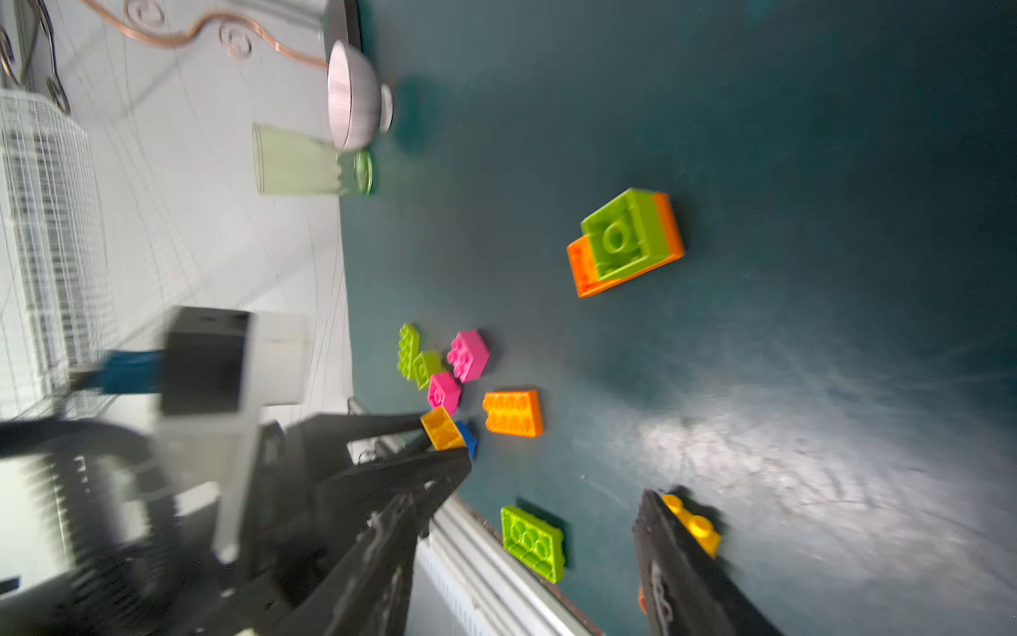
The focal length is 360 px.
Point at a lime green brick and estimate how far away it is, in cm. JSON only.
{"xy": [408, 334], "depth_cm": 46.2}
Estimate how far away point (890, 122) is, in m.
0.122
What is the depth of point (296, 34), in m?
0.685
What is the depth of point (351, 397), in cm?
78.4
